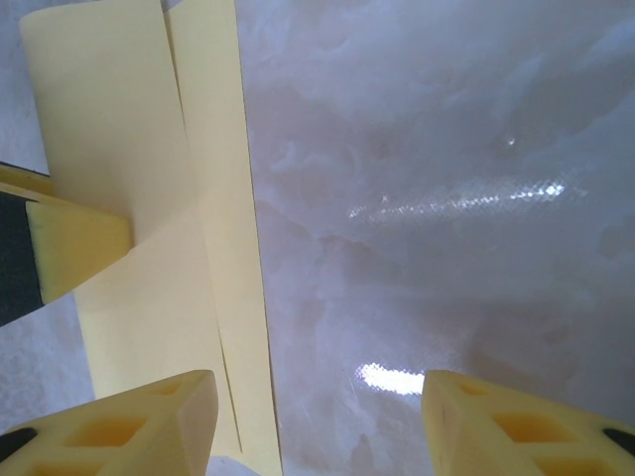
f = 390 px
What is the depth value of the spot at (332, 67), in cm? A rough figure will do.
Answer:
about 11cm
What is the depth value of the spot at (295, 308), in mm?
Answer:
about 133mm
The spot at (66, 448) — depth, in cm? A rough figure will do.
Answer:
about 6cm
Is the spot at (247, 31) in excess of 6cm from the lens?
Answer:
yes
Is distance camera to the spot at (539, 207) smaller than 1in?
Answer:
no
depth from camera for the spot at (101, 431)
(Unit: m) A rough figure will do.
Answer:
about 0.07m
